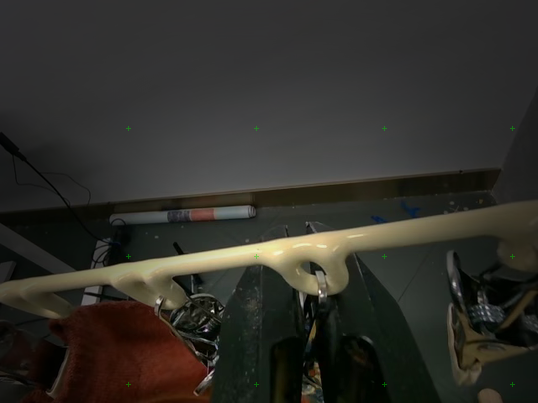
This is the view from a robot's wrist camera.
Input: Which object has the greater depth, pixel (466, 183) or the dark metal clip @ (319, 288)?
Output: Pixel (466, 183) is further.
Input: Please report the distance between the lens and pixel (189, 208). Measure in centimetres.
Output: 117.4 cm from the camera.
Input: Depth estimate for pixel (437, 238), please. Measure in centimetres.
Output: 6.3 cm, roughly.
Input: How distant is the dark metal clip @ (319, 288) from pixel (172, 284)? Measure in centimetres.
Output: Looks like 3.5 cm.
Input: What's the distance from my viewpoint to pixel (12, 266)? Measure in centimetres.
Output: About 126.9 cm.
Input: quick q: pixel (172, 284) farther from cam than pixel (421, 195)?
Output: nope
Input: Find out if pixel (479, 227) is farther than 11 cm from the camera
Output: nope
